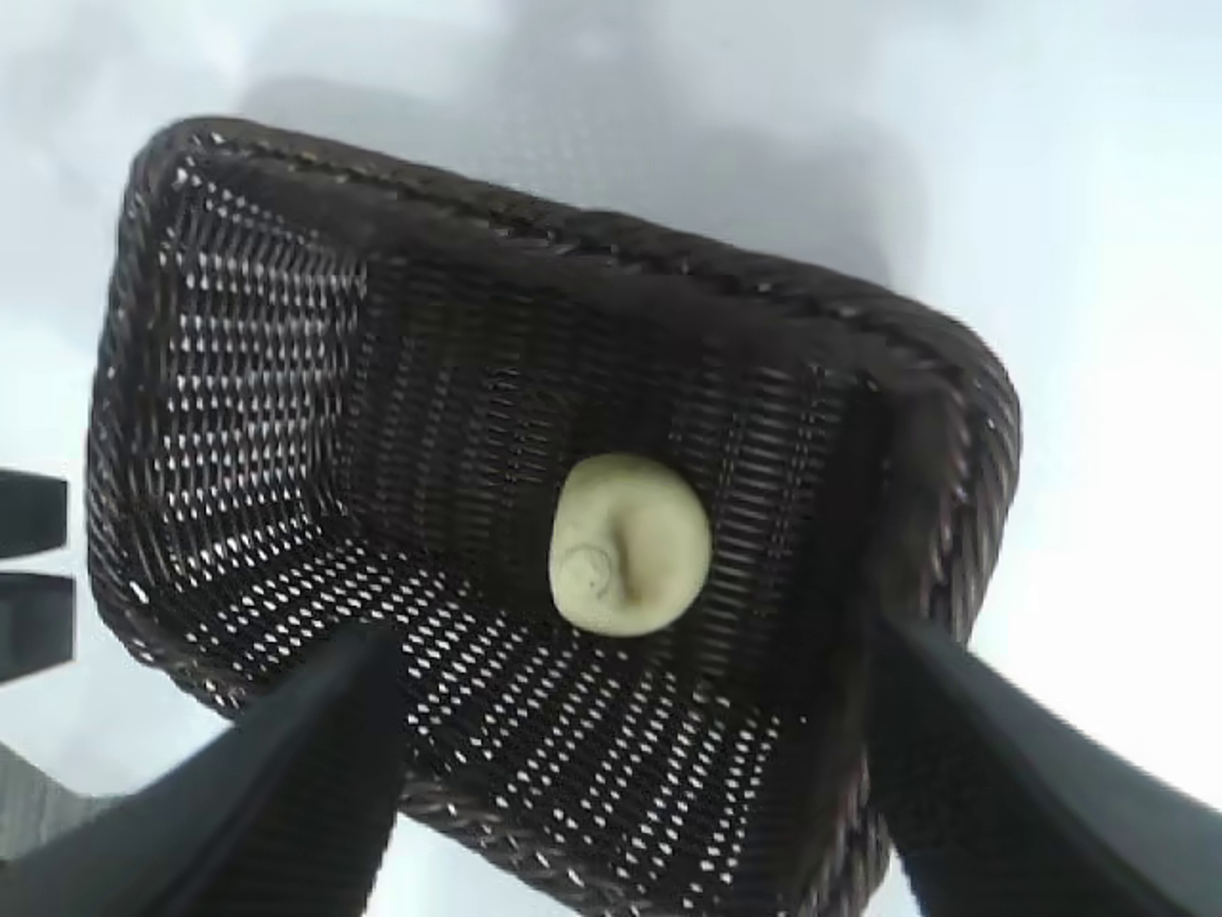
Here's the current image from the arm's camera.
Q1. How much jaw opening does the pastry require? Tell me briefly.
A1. 0.057 metres

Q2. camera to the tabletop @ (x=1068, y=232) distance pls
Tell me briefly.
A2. Looks like 0.289 metres.

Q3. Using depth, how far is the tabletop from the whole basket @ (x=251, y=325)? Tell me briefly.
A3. They're about 0.271 metres apart.

